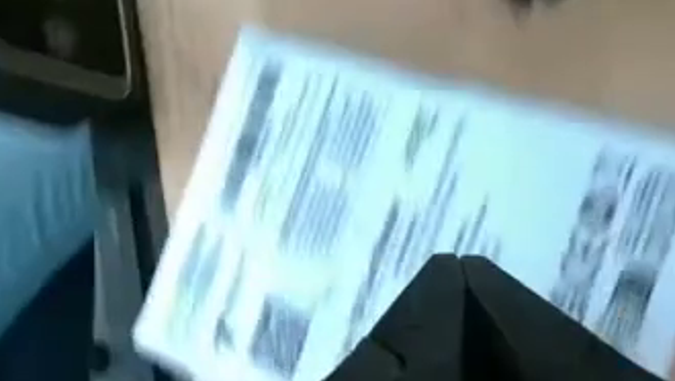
Q: What's the distance to the point at column 393, row 377 from the camera position?
A: around 2.6 inches
Q: How much distance lies between the point at column 146, row 87 and the point at column 665, row 238, point to point?
A: around 5.8 inches
Q: Please report the distance between the lens and the point at column 146, row 87.
A: around 7.9 inches
Q: I'd like to know the distance between the point at column 97, row 138 and the point at column 393, row 377.
A: around 6.3 inches
Q: How far away does the point at column 121, row 322 sit from the point where this was shot?
A: around 7.5 inches
Q: The point at column 133, row 236 is how far from the camera?
A: around 7.7 inches
Q: Which one is less deep in the scene, the point at column 97, row 138 or the point at column 665, row 238?
A: the point at column 665, row 238
